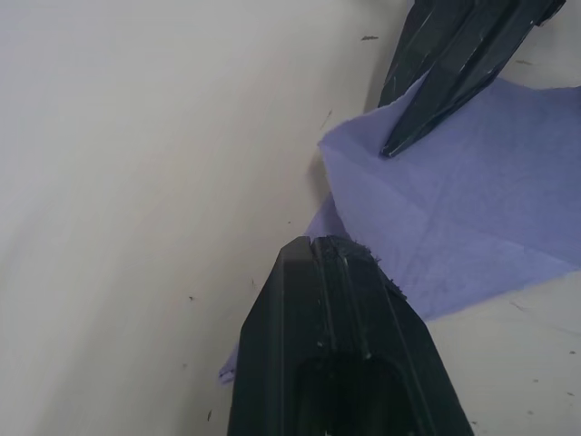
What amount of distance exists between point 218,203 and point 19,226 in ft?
0.223

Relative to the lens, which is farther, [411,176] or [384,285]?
[411,176]

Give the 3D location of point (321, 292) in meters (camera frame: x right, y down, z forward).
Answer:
(0.006, 0.014, 0.065)

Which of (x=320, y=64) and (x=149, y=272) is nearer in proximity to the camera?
(x=149, y=272)

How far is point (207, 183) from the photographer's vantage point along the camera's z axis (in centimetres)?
12.0

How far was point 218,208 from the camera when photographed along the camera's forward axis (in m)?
0.115

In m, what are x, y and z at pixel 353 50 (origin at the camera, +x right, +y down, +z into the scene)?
(0.026, -0.069, 0.147)

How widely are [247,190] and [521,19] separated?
0.091 m

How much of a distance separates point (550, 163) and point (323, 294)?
0.316 feet

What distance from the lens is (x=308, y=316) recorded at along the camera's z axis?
6.1cm

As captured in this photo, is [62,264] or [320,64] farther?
[320,64]

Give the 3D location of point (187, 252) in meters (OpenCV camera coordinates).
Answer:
(-0.032, 0.011, 0.109)

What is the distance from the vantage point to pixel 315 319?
0.197 feet

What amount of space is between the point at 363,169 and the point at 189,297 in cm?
6.4

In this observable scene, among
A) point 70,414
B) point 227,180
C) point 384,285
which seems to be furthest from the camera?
point 227,180

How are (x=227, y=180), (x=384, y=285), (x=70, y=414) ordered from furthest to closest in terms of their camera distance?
(x=227, y=180)
(x=70, y=414)
(x=384, y=285)

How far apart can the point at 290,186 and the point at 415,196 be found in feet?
0.127

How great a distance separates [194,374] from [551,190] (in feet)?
0.384

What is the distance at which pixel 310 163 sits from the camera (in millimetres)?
120

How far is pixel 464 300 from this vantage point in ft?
0.309

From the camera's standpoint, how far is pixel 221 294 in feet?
0.335

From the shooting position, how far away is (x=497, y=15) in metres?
0.096

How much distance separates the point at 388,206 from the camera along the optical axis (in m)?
0.105
